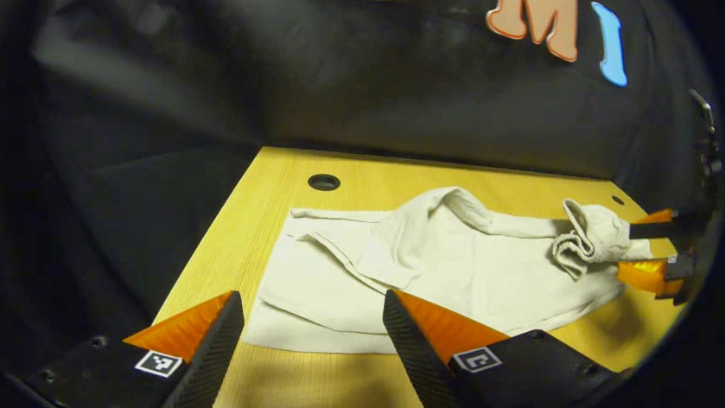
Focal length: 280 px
Question: Check whether the distance from the camera to the surface at <89, 116> exceeds 10 centimetres. Reply YES or NO.
Answer: YES

Question: Would the surface at <403, 102> be more than 33 centimetres from the camera in this shot? Reply YES or NO.
Answer: YES

Question: Work out which of the surface at <424, 143> and the surface at <397, 40> is closer to the camera.
Answer: The surface at <397, 40>

Question: Estimate the extra distance from the camera to the surface at <350, 219> compared with the surface at <346, 338>.
Answer: 15.1 centimetres

Question: For this image, is the surface at <272, 25> less than 70 centimetres away from the camera? Reply YES or NO.
Answer: YES

